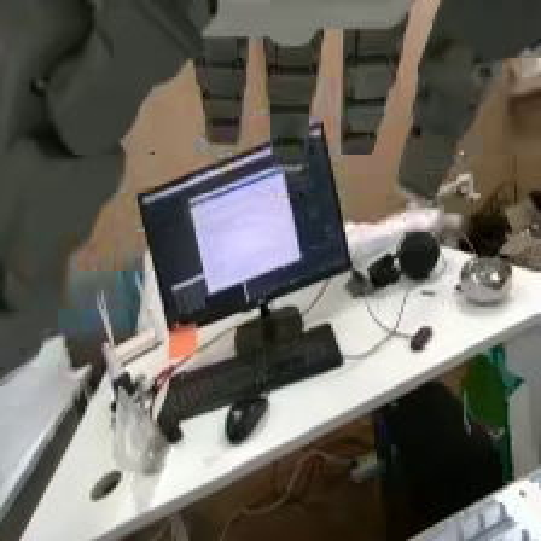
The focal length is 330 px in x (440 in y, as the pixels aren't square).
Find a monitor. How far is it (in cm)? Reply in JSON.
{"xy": [240, 233], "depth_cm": 94.0}
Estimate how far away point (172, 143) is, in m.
2.475
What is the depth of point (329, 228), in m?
0.947
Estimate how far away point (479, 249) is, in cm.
290.7
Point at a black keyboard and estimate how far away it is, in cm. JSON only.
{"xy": [317, 351], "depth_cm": 79.2}
